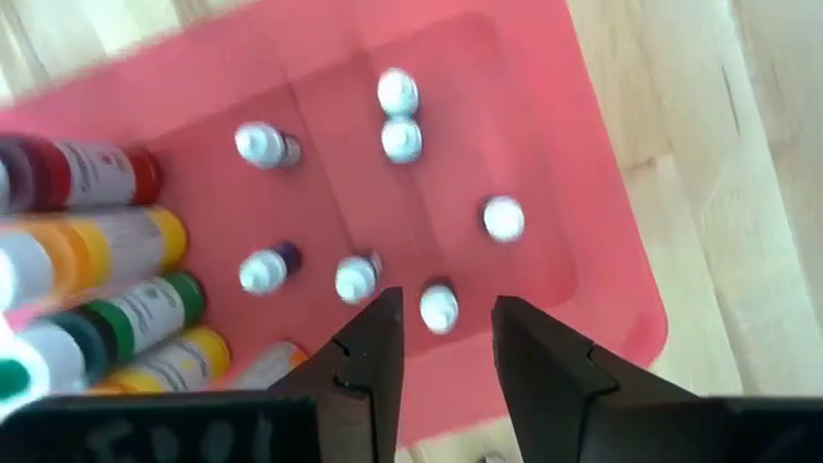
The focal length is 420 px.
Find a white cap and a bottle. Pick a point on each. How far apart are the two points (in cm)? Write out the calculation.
White cap: pixel (27, 270), depth ≈ 14.3 cm
Bottle: pixel (58, 174), depth ≈ 16.4 cm
Offset in the image plane ≈ 3.7 cm
Depth offset = 16.4 - 14.3 = 2.1 cm
Distance = sqrt(offset in the image plane^2 + depth offset^2) = sqrt(3.7^2 + 2.1^2) = 4.3 cm
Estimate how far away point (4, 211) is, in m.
0.15
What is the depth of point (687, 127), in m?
0.21
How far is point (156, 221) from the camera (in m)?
0.21
